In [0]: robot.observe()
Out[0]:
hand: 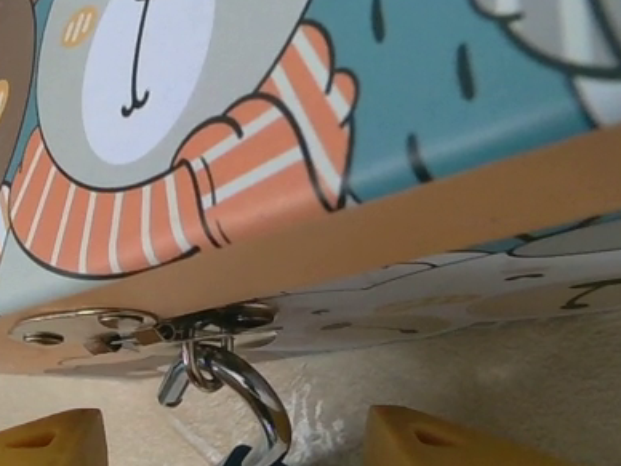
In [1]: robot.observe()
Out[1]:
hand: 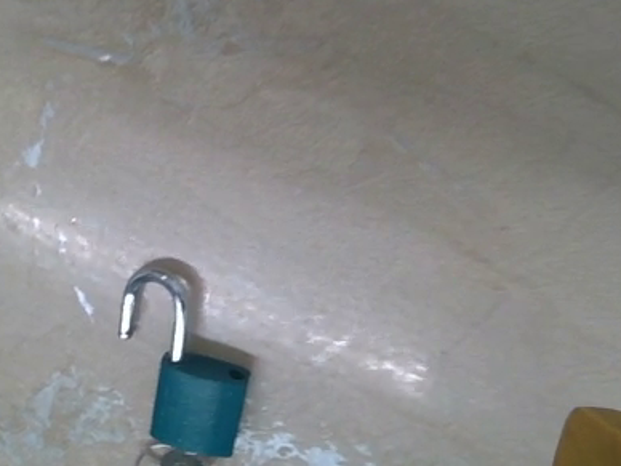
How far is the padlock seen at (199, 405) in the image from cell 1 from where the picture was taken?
6.6 inches.
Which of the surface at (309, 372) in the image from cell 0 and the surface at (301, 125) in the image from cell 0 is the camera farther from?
The surface at (309, 372) in the image from cell 0.
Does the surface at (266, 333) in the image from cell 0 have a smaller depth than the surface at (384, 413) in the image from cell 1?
Yes.
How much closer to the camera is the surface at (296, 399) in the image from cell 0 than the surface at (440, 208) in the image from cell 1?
1.2 inches.
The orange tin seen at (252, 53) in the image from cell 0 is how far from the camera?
1.9 inches.
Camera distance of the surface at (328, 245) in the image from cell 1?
6.4 inches.
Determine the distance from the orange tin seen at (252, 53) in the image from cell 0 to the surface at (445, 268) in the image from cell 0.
1.2 inches.
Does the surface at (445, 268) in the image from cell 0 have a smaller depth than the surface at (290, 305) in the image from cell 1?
Yes.
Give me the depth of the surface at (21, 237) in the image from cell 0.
2.5 inches.
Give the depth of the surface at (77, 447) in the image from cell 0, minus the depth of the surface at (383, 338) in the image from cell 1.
-3.6 inches.
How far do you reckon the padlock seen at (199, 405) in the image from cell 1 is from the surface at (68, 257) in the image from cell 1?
2.2 inches.
